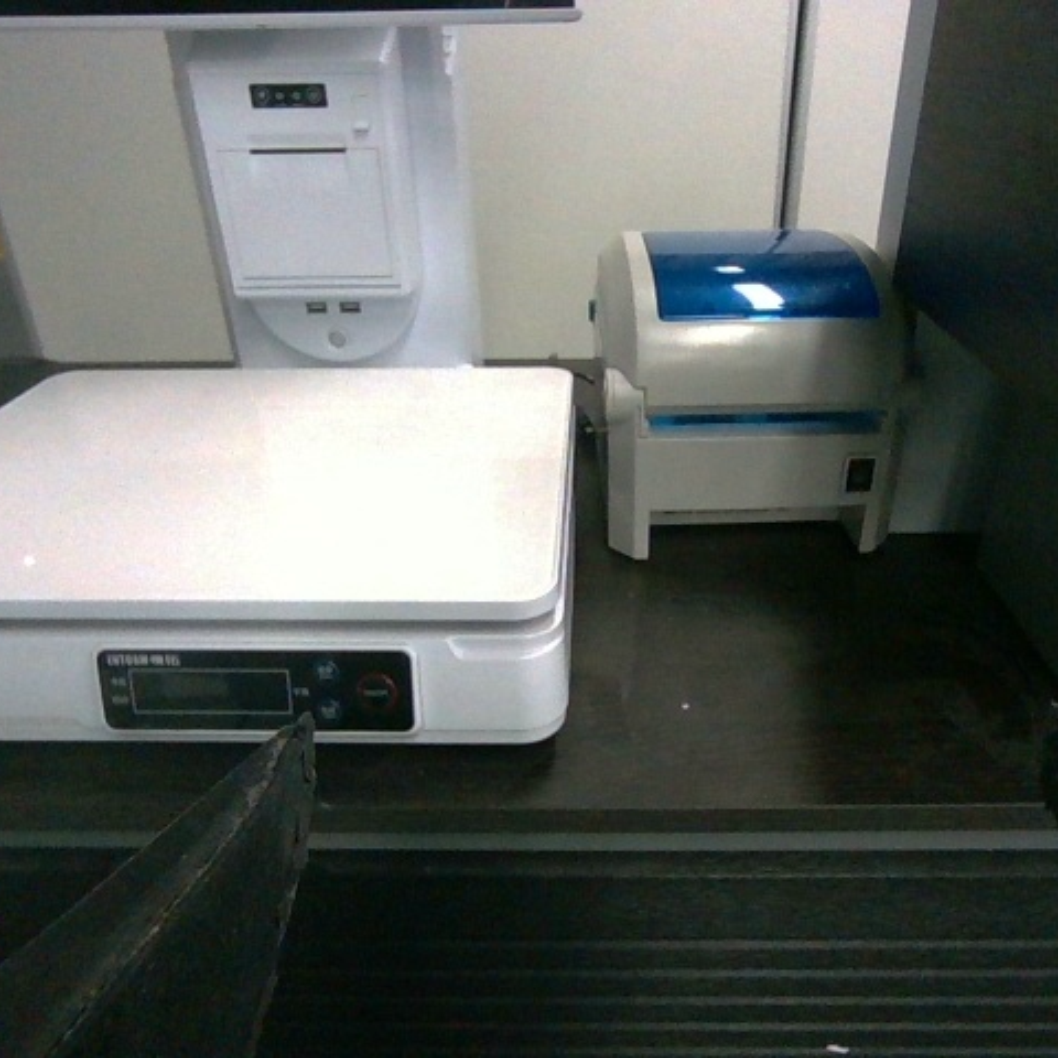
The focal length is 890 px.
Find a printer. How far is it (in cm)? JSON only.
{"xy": [752, 347], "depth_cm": 48.7}
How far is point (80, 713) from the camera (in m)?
0.38
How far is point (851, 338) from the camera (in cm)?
49.0
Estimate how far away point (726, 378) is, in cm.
49.2
